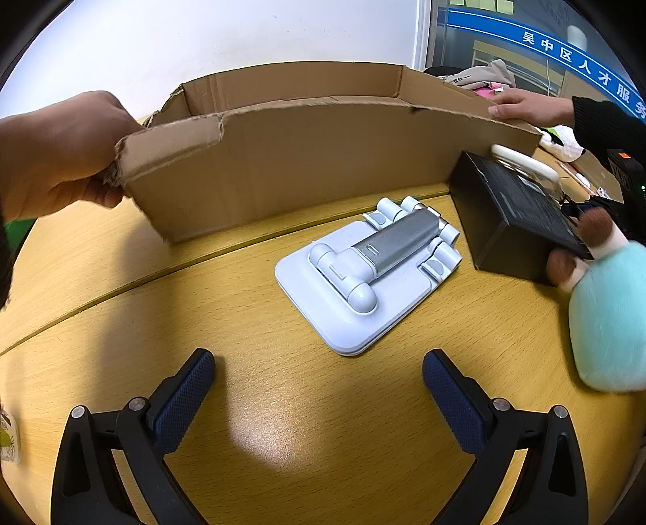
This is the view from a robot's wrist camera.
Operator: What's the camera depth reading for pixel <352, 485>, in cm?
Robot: 8.0 cm
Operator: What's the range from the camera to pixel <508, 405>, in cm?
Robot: 5.9 cm
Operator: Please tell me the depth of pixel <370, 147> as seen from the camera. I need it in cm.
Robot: 13.6 cm
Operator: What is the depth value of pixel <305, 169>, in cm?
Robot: 14.0 cm
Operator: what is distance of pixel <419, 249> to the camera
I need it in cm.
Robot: 14.3 cm
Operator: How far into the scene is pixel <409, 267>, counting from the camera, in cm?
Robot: 13.5 cm
